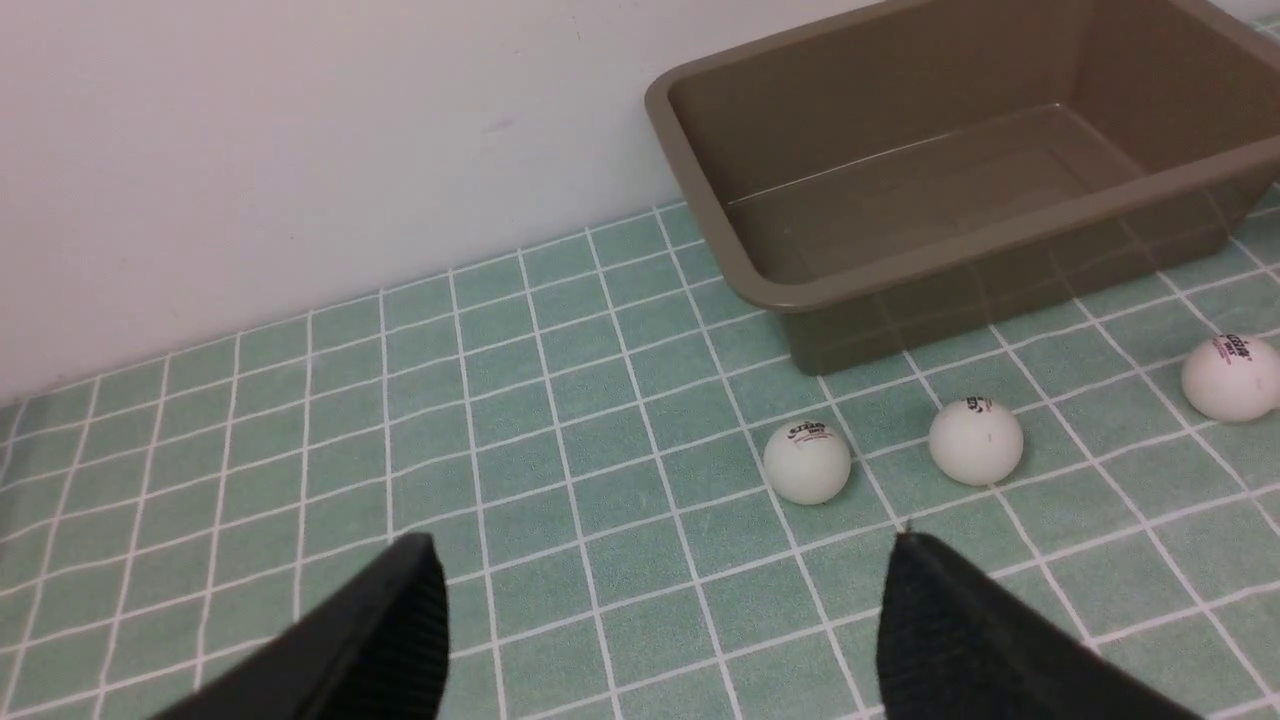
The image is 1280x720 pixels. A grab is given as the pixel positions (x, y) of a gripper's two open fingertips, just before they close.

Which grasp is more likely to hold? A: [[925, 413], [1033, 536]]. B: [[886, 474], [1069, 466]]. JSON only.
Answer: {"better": "B", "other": "blocked"}

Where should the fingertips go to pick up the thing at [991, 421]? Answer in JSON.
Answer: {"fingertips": [[916, 467], [1034, 463]]}

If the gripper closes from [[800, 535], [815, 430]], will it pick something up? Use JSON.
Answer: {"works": false, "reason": "blocked"}

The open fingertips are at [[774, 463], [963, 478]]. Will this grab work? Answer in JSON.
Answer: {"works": false, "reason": "blocked"}

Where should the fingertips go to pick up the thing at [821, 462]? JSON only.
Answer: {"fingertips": [[753, 474], [862, 480]]}

